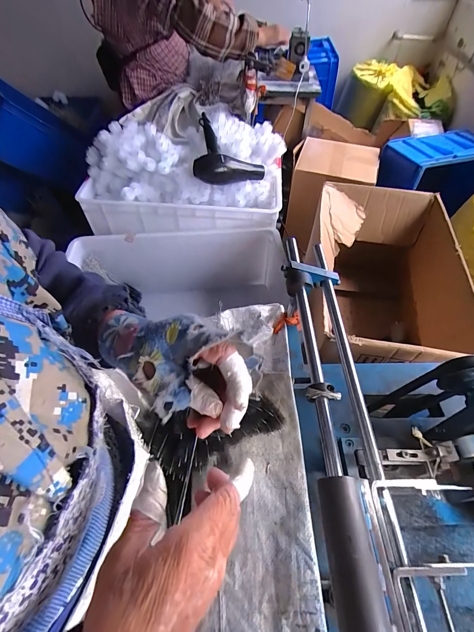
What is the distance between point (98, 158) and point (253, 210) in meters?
0.526

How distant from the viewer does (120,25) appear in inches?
42.88

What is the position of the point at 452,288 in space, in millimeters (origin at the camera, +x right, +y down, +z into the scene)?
(495, -63, 729)

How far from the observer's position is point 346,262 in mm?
1003

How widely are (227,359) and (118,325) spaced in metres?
0.110

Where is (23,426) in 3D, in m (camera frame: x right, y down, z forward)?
(-0.122, 0.063, 0.182)

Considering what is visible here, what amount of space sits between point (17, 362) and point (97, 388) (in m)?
0.057

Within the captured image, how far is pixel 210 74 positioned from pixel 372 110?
1162 mm

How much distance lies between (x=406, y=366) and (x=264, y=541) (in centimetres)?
33.4

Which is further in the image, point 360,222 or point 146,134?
point 146,134

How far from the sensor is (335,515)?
286 millimetres

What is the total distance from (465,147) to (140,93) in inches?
48.18

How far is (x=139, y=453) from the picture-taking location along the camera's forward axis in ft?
1.144

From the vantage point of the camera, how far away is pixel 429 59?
1.970 m

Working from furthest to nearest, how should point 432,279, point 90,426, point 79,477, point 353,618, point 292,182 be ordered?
point 292,182 → point 432,279 → point 353,618 → point 90,426 → point 79,477

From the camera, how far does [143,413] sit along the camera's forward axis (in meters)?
0.435

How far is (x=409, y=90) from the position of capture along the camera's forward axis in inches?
71.24

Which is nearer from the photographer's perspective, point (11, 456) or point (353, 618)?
point (11, 456)

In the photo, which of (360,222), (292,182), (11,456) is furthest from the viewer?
(292,182)

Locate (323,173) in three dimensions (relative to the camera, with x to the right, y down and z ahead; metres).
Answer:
(0.328, -0.541, 1.207)

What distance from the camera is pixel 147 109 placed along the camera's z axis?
3.915 ft

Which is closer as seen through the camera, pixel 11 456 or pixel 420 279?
pixel 11 456

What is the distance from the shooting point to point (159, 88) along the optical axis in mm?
1230
